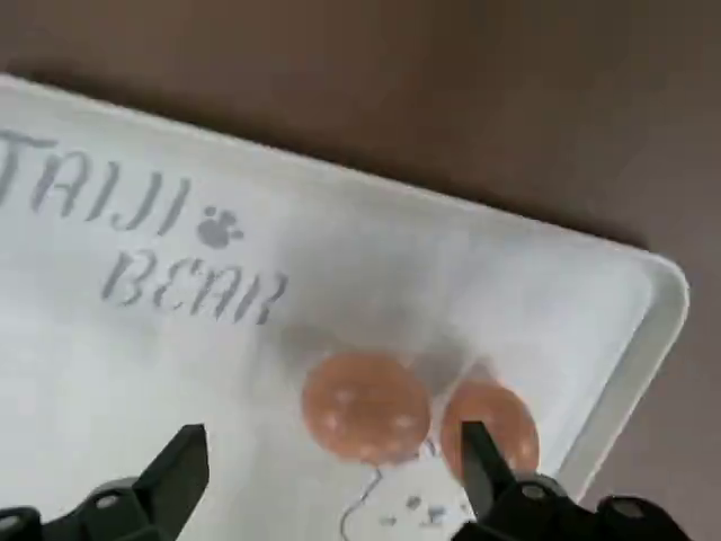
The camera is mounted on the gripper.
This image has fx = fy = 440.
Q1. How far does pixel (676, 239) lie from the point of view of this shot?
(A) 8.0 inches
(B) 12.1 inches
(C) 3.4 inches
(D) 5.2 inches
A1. A

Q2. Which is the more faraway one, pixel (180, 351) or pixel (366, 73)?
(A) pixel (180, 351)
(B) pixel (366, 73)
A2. A

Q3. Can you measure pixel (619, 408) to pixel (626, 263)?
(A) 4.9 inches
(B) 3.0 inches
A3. B

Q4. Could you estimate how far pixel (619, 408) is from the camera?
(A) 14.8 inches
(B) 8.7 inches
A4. B

